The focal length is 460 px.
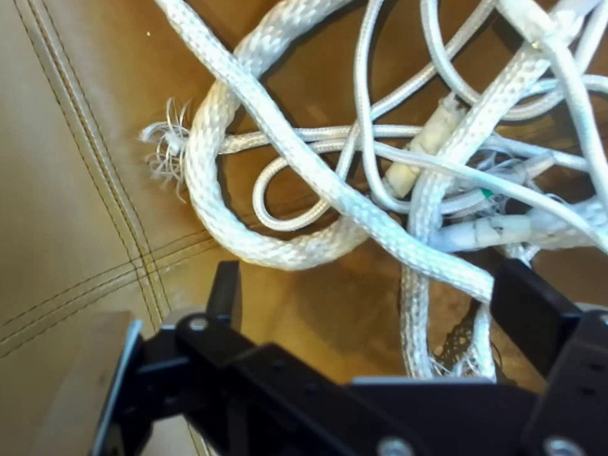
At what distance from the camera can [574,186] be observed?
22.9 cm

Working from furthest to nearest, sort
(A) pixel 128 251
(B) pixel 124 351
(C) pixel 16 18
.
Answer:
(A) pixel 128 251, (C) pixel 16 18, (B) pixel 124 351

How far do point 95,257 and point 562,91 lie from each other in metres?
0.24

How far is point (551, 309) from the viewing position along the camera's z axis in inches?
5.08

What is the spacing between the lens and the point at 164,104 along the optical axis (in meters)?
0.25

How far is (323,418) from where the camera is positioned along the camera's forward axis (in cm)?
7.7

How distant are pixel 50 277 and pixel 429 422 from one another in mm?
205

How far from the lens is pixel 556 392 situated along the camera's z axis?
8.5 centimetres

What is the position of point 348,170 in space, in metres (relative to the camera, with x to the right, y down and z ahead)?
(0.024, -0.031, 0.251)

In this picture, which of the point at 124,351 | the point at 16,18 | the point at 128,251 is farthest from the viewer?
the point at 128,251

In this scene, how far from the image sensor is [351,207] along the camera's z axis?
0.775 feet

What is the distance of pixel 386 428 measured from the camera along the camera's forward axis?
7.5cm

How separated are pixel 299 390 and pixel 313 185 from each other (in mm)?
164

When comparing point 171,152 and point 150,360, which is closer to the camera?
point 150,360

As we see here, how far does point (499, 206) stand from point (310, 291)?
11.2 centimetres

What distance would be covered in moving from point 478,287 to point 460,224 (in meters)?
0.03

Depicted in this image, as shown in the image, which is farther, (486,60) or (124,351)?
(486,60)

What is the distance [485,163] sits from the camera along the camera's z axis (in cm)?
23.1

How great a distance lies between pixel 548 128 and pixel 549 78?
0.91 inches

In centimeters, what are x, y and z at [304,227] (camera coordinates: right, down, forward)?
(0.0, -0.1, 26.4)

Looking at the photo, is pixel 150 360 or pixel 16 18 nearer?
pixel 150 360

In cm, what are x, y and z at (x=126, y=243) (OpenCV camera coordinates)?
(-10.0, 0.9, 25.9)

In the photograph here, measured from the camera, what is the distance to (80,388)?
0.300ft
